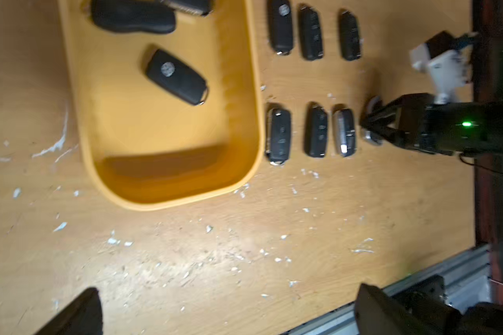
Prompt: Taking min over x of the image's centre point and the black key near x=123, y=15, which would be picked, the object or the centre?
Response: The object.

Prompt: Rotate this image 180 degrees: would the car key near x=168, y=70 then appear lower than the black key near x=123, y=15?
Response: No.

Prompt: Would turning the camera left reduce the error in centring the black key near x=123, y=15?
Response: Yes.

Prompt: Judging by the camera image, is 'the gripper is not to the right of the car key near x=168, y=70' true or false?
Response: False.

